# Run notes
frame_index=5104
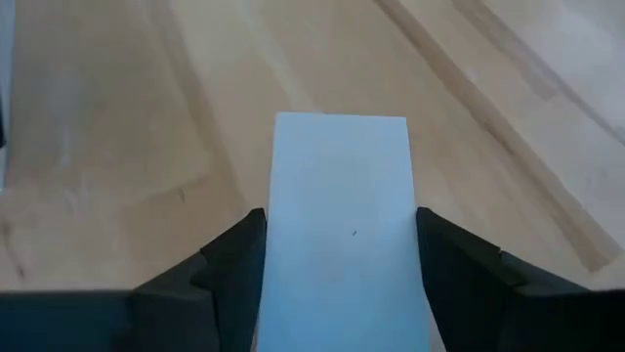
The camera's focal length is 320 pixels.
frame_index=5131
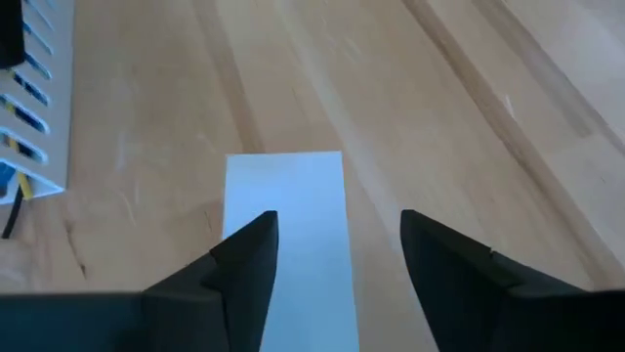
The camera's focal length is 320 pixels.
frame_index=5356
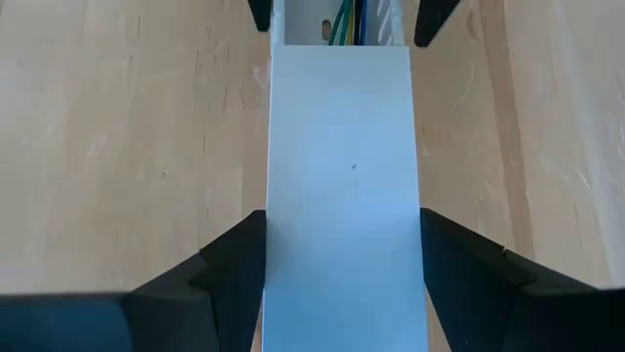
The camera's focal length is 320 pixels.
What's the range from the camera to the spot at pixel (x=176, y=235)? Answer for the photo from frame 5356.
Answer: about 147 mm
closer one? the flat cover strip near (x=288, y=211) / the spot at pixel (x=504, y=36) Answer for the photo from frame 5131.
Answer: the flat cover strip near (x=288, y=211)
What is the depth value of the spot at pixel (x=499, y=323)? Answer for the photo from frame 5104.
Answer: about 63 mm
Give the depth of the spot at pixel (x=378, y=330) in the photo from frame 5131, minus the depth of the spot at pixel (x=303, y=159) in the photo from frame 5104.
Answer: -26 mm
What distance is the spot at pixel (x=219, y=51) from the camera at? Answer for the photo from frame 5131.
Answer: about 169 mm
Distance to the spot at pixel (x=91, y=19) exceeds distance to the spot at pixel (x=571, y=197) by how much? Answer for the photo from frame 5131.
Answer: about 31 mm
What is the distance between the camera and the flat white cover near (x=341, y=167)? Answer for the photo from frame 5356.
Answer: about 103 mm
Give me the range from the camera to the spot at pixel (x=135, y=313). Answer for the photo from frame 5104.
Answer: about 36 mm
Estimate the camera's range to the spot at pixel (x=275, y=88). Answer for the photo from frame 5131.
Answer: about 161 mm
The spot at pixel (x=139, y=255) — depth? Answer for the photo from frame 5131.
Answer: about 128 mm
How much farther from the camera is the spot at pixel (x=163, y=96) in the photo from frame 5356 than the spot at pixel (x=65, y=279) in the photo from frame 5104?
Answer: 49 mm
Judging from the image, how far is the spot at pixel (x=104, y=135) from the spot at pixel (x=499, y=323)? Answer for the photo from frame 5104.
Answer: about 157 mm
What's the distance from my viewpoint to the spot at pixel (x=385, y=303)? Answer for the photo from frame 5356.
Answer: about 93 mm
